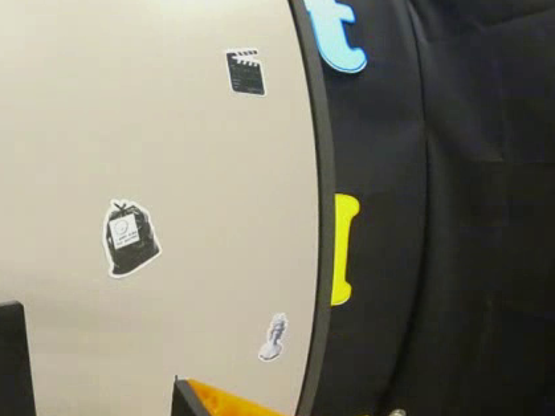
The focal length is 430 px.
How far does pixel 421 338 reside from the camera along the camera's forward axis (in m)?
1.071

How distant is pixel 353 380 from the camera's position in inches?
42.21

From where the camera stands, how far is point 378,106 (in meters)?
1.031

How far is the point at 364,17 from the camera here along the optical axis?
101.9cm

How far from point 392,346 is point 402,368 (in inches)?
3.45

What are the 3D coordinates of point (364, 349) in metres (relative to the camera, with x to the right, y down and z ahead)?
(0.259, 0.395, 1.071)

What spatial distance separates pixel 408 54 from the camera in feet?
3.485

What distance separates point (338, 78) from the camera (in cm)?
98.7

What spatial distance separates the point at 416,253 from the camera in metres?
1.094

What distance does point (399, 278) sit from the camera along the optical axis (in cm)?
108.2

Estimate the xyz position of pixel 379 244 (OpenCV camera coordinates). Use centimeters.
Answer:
(25.9, 9.6, 105.2)

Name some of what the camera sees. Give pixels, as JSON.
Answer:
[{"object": "dark upright bar handle", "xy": [4, 396]}, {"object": "white shoe cabinet door", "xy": [97, 155]}]
